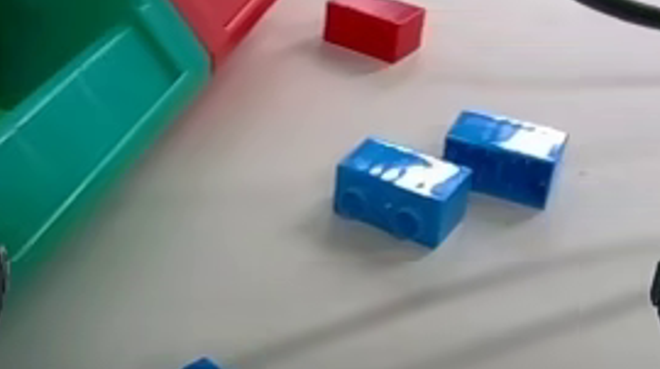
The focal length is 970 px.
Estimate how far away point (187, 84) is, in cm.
25.4
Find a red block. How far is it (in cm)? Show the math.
Location: (372, 25)
Endpoints: (327, 13), (421, 39)
Size in pixels = sqrt((421 - 327)^2 + (39 - 13)^2) = 98 px
Actual size ≈ 3.5 cm
Depth = focal length * actual size / size in pixels = 970 * 3.5 / 98 = 34.6 cm
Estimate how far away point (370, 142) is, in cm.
26.5
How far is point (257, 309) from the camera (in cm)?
22.8
